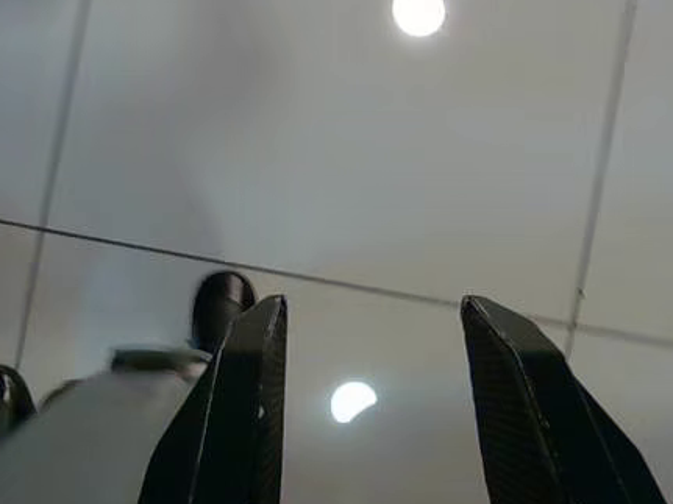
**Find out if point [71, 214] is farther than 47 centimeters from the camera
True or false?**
True

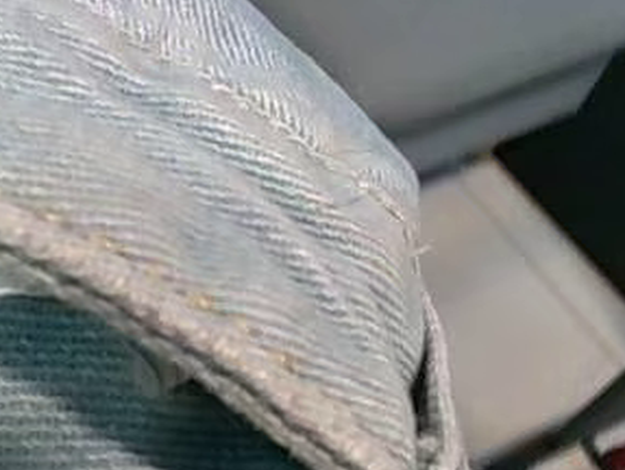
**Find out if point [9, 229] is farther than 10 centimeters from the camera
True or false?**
False

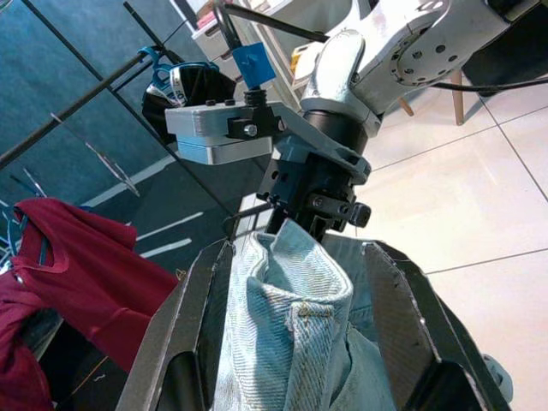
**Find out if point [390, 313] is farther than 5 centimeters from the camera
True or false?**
True

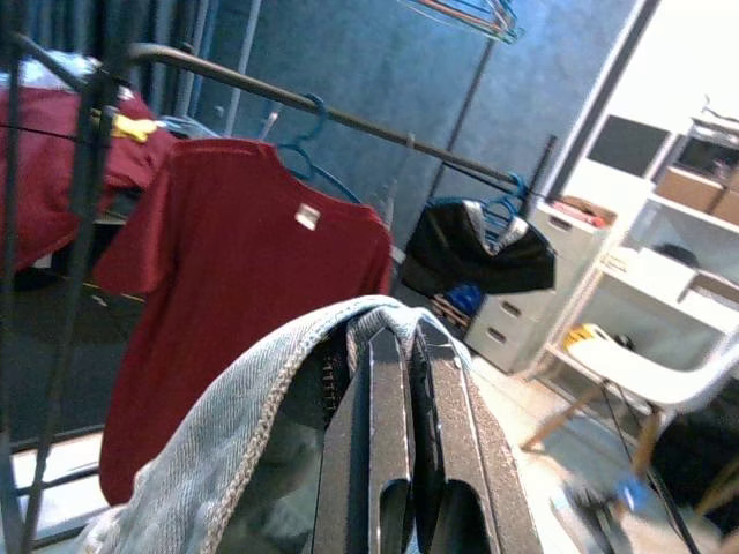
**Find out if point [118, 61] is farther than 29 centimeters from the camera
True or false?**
True

